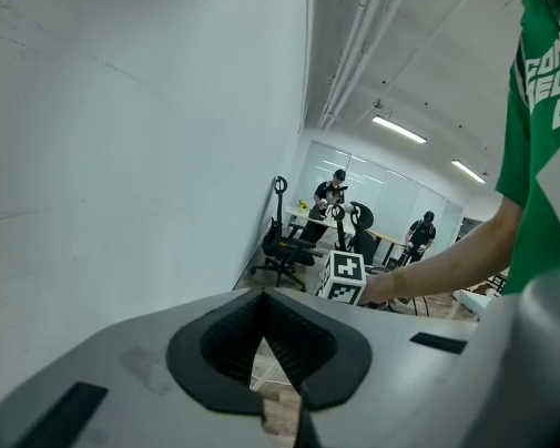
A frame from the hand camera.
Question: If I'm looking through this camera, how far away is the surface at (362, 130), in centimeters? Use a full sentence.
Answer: The camera sees the surface at (362, 130) at a depth of 355.3 cm.

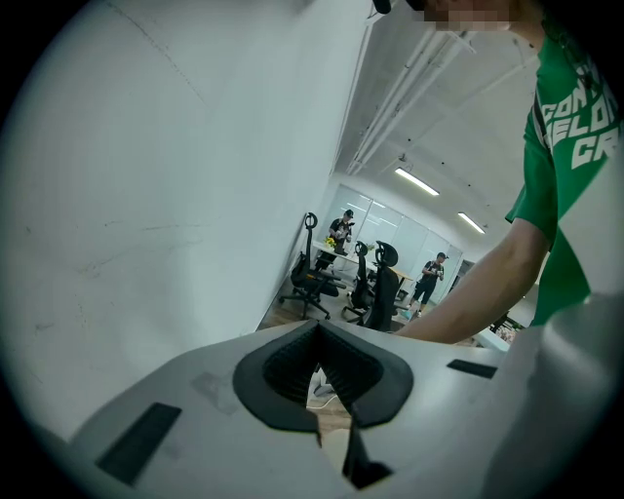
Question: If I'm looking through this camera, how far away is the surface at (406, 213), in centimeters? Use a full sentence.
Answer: The camera sees the surface at (406, 213) at a depth of 378.7 cm.

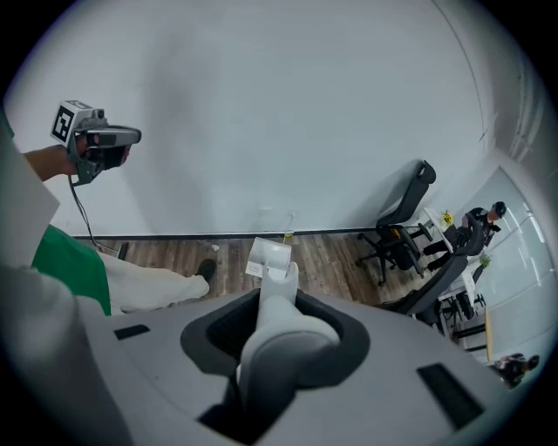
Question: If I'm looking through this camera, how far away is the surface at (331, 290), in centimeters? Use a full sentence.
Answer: The camera sees the surface at (331, 290) at a depth of 107.6 cm.

